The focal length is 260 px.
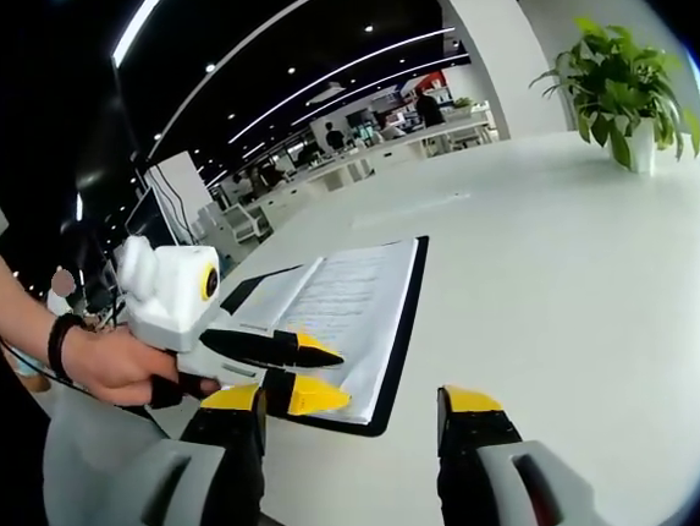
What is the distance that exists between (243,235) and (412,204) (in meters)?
3.20

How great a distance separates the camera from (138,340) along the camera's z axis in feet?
0.44

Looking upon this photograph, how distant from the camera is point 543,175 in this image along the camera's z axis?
0.42 m

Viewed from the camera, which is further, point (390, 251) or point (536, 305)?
point (390, 251)

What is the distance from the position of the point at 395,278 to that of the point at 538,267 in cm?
18.2

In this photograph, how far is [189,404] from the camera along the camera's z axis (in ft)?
0.91

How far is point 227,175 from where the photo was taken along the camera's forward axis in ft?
16.50

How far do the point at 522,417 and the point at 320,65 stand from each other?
533.3 centimetres

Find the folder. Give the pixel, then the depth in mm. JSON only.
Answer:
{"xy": [350, 297], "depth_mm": 334}

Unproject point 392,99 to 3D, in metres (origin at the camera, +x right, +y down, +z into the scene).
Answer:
(0.858, -3.295, 4.402)

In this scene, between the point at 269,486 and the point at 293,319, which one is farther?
the point at 293,319

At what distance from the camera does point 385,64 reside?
4.86m

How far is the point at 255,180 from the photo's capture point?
15.765 feet

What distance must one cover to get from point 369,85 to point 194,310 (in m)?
6.72

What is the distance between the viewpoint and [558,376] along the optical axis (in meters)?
0.13

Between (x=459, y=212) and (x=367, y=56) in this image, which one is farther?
(x=367, y=56)

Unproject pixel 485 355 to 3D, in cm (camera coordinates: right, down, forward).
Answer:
(11.2, 7.4, 18.2)

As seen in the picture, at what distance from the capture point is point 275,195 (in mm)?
2960
